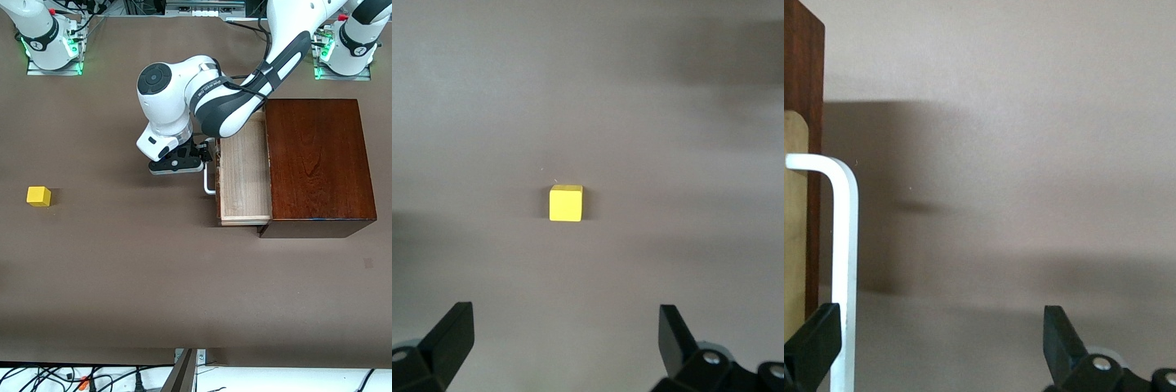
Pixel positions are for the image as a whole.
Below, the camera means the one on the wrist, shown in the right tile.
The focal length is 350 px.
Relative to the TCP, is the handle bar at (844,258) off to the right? Nope.
